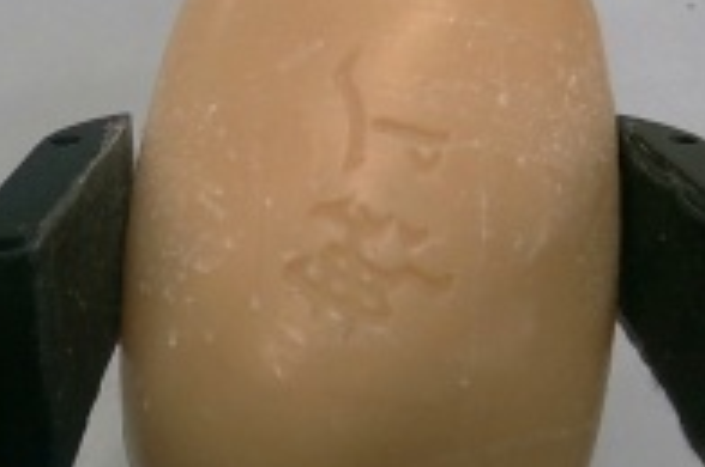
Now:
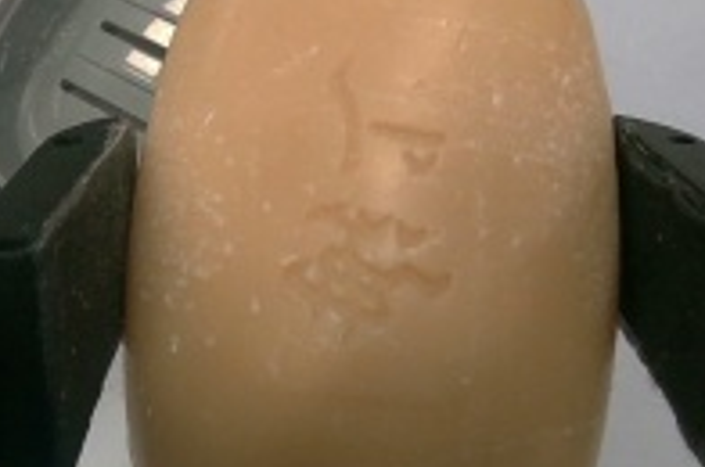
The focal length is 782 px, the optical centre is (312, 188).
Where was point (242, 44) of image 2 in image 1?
moved
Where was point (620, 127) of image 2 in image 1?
on the gripper
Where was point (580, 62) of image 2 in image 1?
moved
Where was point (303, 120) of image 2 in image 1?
moved
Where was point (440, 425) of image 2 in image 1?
moved
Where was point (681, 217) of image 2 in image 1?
on the gripper
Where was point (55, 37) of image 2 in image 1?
out of view
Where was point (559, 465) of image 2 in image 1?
on the gripper
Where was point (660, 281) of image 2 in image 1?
on the gripper
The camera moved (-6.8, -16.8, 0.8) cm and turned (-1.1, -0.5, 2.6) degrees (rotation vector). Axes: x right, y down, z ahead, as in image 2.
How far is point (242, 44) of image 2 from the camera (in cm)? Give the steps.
Same point in image 1: it moved, so can't triangulate
Depth ~ 9.1 cm
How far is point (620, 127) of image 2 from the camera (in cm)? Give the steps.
Same point in image 1: it moves with the camera, so can't triangulate
Depth ~ 10.3 cm
